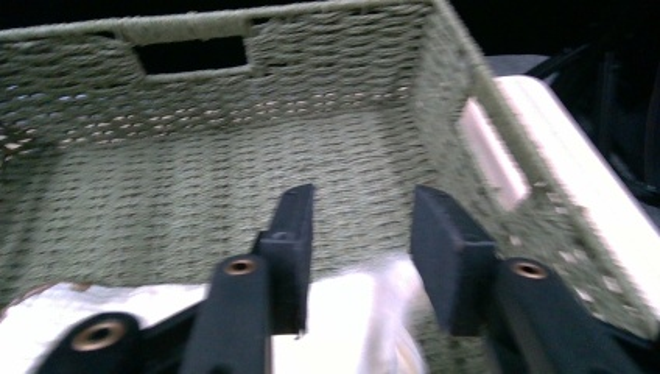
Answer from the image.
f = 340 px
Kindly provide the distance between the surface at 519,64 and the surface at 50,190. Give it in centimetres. 148.6
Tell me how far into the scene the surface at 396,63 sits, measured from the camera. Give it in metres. 0.300
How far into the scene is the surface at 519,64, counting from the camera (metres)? 1.304
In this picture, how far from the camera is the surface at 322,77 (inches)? 11.7
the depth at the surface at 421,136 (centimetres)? 32.2
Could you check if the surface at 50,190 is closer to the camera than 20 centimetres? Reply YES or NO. NO
